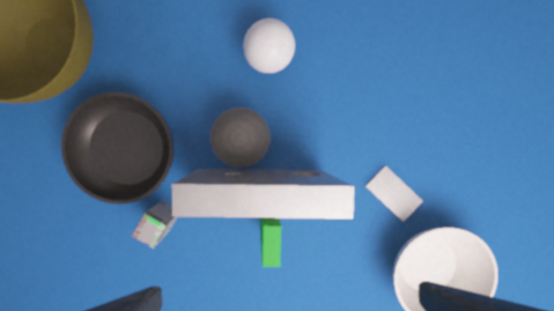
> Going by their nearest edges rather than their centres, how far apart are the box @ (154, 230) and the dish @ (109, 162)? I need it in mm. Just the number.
14
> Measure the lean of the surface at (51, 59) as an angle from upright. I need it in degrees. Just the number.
90
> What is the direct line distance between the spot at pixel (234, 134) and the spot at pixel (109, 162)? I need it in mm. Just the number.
172
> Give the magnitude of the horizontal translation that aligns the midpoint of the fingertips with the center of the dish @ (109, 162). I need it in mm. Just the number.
179
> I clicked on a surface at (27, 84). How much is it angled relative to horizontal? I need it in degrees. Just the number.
46
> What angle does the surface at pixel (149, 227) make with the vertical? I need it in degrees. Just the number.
90
